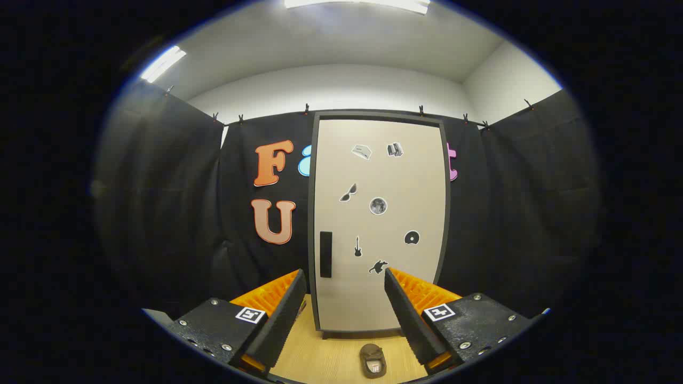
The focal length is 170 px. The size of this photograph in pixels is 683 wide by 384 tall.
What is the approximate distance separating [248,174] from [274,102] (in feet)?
0.53

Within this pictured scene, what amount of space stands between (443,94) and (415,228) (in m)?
0.32

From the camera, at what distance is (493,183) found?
0.494 ft

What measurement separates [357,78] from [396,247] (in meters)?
0.31

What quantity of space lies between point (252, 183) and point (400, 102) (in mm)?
247

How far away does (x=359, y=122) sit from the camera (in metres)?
0.07

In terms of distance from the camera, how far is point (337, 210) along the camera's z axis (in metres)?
0.07

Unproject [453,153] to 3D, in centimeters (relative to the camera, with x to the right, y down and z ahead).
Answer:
(11.8, -5.7, 16.1)

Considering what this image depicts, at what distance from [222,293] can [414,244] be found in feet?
0.71

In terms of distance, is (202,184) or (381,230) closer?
(381,230)

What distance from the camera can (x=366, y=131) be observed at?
0.07m

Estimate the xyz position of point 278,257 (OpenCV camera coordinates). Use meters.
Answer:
(-0.068, 0.067, 0.157)

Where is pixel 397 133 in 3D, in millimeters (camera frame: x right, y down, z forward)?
(23, -34, 71)

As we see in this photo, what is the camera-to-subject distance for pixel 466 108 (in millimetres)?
223

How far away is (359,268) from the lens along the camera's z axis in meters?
0.07

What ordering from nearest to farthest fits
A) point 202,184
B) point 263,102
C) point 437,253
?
point 437,253 → point 202,184 → point 263,102

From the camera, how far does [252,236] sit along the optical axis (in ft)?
0.52

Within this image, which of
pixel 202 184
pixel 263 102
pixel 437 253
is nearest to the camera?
pixel 437 253

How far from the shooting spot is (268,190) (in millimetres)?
163

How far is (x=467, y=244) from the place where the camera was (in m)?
0.15

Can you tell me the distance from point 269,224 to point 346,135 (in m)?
0.13

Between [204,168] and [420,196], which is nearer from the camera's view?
[420,196]

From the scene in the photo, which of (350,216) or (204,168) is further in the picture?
(204,168)
